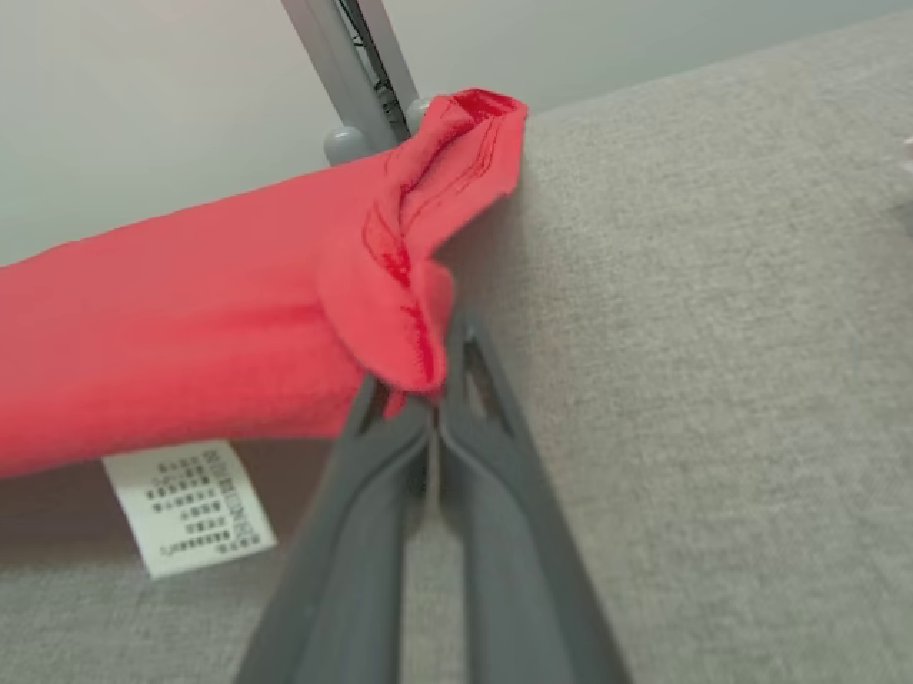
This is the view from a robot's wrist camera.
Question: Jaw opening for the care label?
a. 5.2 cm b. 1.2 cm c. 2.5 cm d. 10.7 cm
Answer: c

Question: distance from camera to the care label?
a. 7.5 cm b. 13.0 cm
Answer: b

